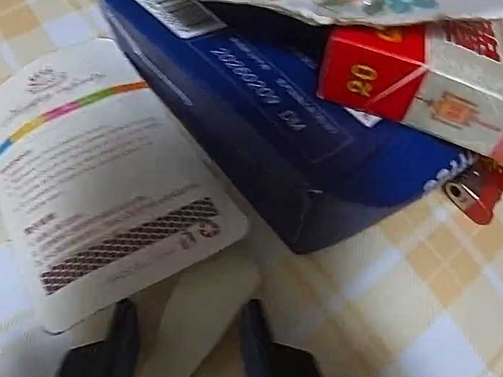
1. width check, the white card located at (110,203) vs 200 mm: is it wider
no
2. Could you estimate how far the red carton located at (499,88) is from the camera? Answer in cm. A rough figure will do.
about 10 cm
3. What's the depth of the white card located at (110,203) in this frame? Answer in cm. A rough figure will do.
about 14 cm
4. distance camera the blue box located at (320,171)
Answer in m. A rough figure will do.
about 0.11 m
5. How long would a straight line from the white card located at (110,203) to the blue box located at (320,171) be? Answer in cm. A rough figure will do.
about 7 cm
